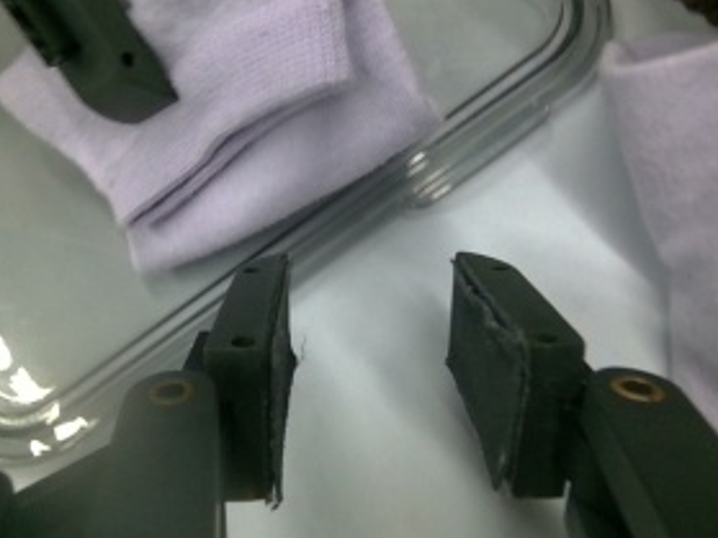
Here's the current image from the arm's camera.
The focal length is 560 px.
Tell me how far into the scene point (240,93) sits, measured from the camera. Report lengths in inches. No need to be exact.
4 inches.
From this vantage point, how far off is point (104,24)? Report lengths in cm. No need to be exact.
10 centimeters.
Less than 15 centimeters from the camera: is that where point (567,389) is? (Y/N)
Y.
